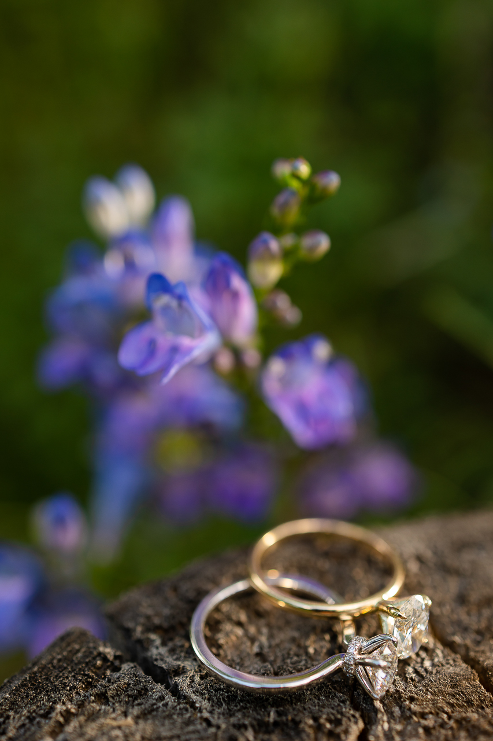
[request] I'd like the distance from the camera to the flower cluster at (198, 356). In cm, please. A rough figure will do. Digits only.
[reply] 16
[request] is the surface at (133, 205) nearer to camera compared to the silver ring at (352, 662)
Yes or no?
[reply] No
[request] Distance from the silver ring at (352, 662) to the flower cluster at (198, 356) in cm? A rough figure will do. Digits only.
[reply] 6
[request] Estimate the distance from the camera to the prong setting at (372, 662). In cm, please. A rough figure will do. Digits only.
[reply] 11
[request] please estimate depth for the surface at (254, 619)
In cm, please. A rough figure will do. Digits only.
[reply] 13
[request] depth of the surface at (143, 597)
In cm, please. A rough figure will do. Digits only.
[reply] 13
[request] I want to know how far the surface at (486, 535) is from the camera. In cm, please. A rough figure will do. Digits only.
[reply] 14
